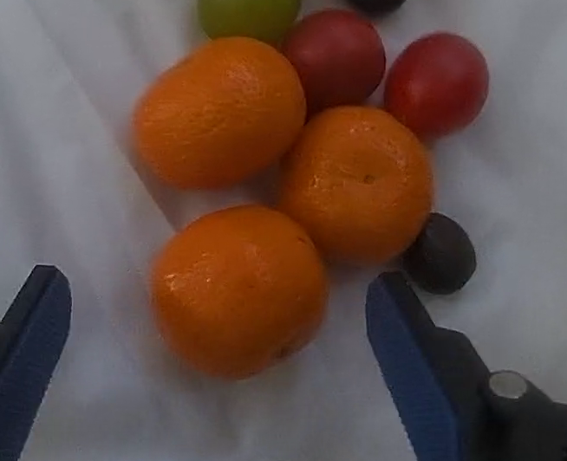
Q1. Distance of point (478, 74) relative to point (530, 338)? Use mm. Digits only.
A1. 83

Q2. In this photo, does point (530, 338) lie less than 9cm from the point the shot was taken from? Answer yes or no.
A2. no

